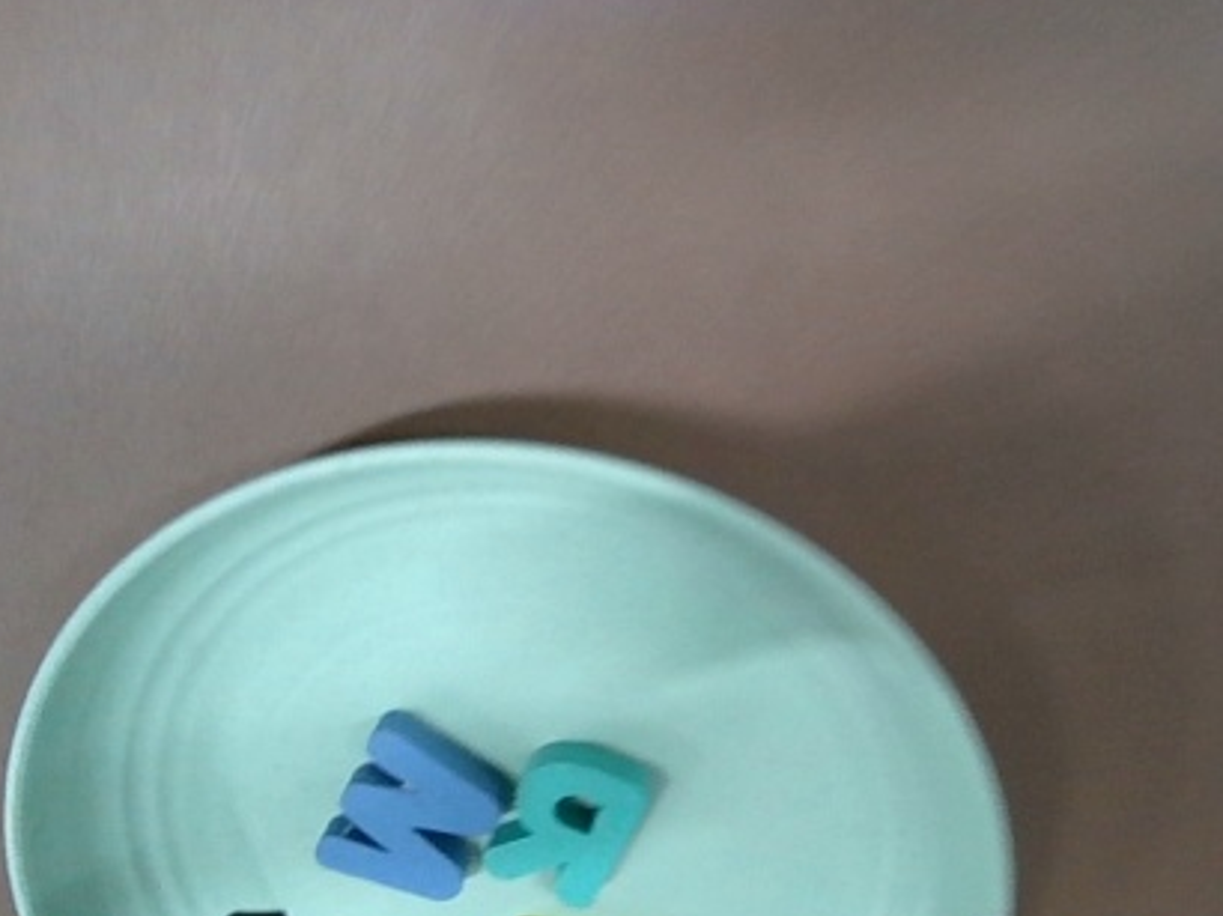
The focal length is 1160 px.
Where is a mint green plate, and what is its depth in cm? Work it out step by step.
Pixel: (523, 592)
Edge pixels: (7, 844), (1006, 844)
Apparent span = 1006 - 7 = 999 px
Physical span ≈ 19.6 cm
Distance = focal length · physical span / apparent span = 1160 · 19.6 / 999 = 22.8 cm
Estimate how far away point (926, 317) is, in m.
0.212
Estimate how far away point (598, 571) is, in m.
0.224
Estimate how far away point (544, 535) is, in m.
0.221
